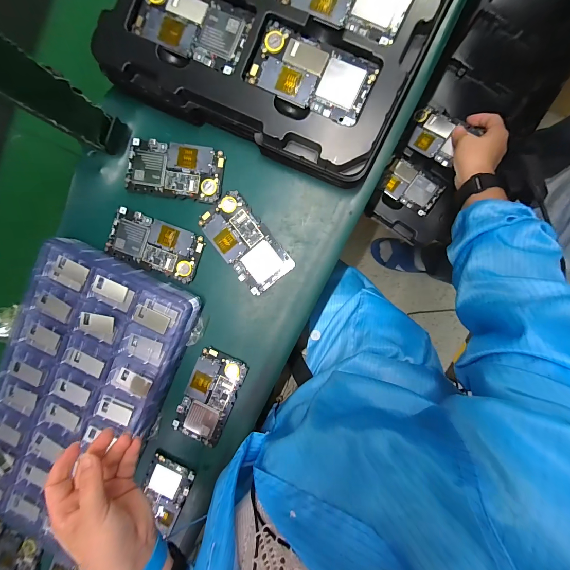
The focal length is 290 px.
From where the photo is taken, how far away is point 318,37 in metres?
0.295

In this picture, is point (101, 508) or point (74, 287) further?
point (74, 287)

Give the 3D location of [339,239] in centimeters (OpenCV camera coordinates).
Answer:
(6.7, -5.6, 35.2)

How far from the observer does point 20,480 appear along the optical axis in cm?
38.6

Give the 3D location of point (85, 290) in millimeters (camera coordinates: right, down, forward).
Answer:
(-252, 7, 361)

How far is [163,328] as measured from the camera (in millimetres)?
353

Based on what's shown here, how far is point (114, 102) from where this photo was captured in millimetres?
357

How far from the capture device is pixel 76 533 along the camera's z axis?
24.8cm

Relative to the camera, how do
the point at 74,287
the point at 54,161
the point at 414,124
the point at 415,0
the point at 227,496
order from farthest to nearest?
1. the point at 414,124
2. the point at 54,161
3. the point at 74,287
4. the point at 415,0
5. the point at 227,496

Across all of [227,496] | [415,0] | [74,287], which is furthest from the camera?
[74,287]

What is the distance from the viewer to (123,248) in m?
0.379

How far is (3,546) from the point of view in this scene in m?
0.436

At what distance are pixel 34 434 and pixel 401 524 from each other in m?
0.458

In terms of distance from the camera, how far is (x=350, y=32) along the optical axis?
0.289 meters

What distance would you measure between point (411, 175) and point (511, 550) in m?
0.500

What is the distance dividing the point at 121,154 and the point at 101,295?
0.182 metres

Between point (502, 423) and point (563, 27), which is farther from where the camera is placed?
point (563, 27)

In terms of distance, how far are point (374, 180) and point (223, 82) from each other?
19.9 centimetres

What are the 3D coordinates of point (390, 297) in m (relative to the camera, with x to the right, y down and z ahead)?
(0.406, 0.046, 1.097)

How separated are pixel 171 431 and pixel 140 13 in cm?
50.7

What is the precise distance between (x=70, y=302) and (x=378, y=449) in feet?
1.268

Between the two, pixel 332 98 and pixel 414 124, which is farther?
pixel 414 124

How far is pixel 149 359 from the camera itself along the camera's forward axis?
14.33 inches
